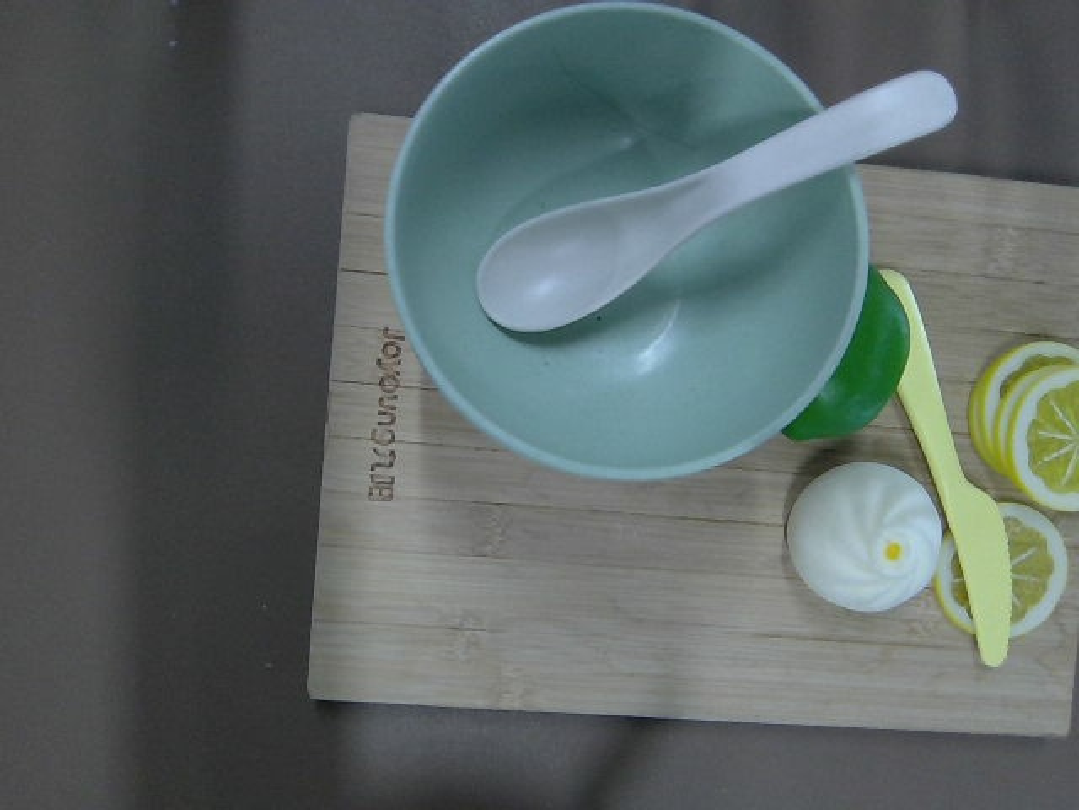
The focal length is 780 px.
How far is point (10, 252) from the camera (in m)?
0.322
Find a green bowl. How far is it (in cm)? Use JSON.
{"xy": [597, 100], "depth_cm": 25.1}
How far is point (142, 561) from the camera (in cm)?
32.7
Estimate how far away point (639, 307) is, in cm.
27.2
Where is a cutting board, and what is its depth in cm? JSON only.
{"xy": [489, 581], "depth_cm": 32.0}
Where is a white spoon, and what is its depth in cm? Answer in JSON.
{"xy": [575, 257], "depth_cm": 25.5}
